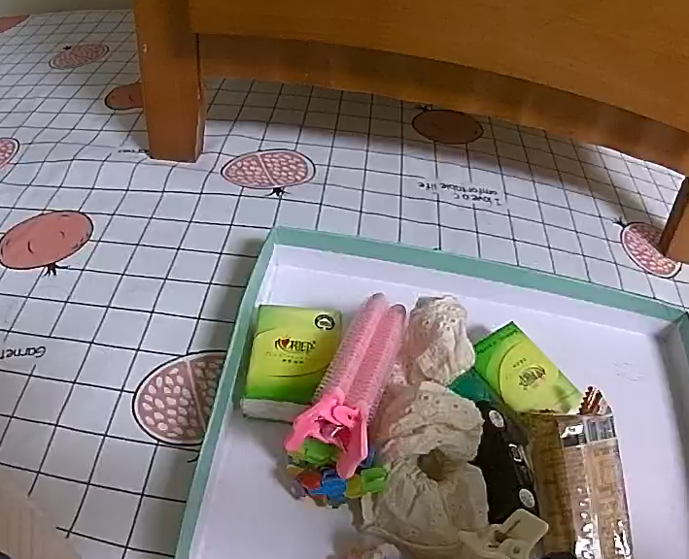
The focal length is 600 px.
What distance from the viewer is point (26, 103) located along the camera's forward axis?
1.831 feet

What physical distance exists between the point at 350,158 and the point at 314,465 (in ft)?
1.021

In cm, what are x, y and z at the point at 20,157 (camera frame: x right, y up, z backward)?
(-28.8, 12.2, -48.4)

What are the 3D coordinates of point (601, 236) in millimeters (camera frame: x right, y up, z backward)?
(223, 44, -490)

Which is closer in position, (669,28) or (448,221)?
(669,28)

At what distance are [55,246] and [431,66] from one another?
0.299m

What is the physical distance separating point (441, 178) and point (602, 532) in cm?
33.0

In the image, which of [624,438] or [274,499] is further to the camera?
[624,438]

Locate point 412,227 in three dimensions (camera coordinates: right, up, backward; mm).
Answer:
(52, 40, -457)

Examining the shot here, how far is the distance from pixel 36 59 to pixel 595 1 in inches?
24.49

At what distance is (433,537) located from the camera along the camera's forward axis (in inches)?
10.17

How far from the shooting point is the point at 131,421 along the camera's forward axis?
1.015 ft

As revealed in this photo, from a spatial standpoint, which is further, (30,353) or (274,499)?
(30,353)

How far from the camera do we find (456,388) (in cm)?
32.9

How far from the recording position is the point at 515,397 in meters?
0.322

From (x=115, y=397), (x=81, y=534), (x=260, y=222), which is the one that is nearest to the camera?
(x=81, y=534)

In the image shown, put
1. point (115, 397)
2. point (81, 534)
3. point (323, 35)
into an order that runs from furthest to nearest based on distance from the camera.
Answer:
1. point (323, 35)
2. point (115, 397)
3. point (81, 534)

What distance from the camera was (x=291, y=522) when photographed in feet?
0.914

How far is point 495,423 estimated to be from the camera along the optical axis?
0.973 ft

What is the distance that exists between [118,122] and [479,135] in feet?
1.142

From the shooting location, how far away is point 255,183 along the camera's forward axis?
0.475m

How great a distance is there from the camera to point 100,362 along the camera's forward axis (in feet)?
1.101

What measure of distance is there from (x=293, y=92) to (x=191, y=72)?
18.1 cm
